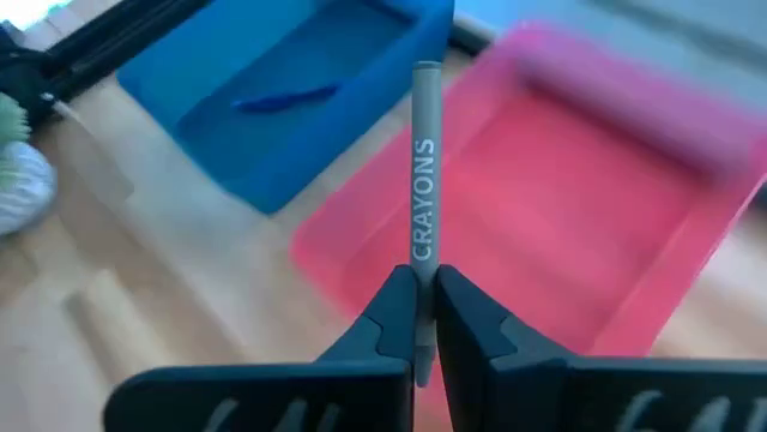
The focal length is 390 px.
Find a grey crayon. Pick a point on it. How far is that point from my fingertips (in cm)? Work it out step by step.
Where the fingertips would meet: pixel (430, 284), depth: about 10.9 cm
Grey crayon: pixel (427, 71), depth: about 9.6 cm
Forward = object depth - fingertip depth = 9.6 - 10.9 = -1.3 cm
Right of the fingertips: about -0.2 cm
Down from the fingertips: about -5.5 cm
Total distance = sqrt(forward^2 + right^2 + down^2) = sqrt((-1.3)^2 + (-0.2)^2 + (-5.5)^2) = 5.7 cm
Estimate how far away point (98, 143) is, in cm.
39.4
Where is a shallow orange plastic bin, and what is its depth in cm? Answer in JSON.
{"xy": [603, 174], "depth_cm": 30.3}
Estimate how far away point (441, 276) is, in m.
0.10
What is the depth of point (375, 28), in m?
0.40
